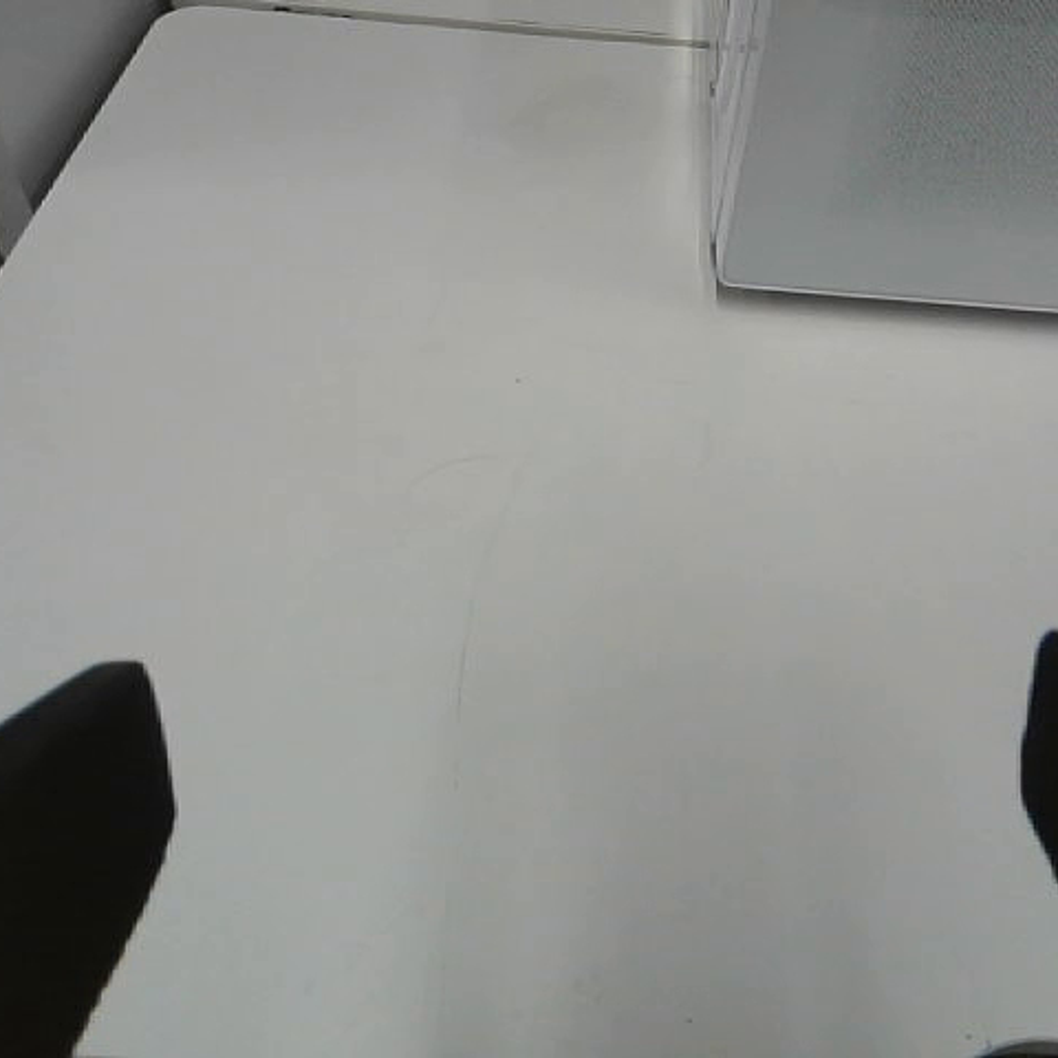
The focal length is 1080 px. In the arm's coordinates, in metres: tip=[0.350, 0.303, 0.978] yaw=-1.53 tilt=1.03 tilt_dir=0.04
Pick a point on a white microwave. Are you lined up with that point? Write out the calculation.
White microwave: pixel (1052, 155)
Spot straight below the gripper: below the picture
Error right in the picture: about 0.203 m
Error up in the picture: about 0.358 m
Picture right, in the arm's axes = (cos(yaw), sin(yaw)) = (cos(-1.53), sin(-1.53)) = (0.041, -0.999)
Picture up, in the arm's axes = (-sin(yaw), cos(yaw)) = (0.999, 0.041)
Move = error right * picture right + error up * picture up = 0.203 * (0.041, -0.999) + 0.358 * (0.999, 0.041) = (0.366, -0.188) m
New position = tip + move = (0.350, 0.303) + (0.366, -0.188) = (0.716, 0.115) m
Length of the move = sqrt(0.366^2 + (-0.188)^2) = 0.411 m
Lined up (within 0.02 m)? 0.411 >= 0.02, so no
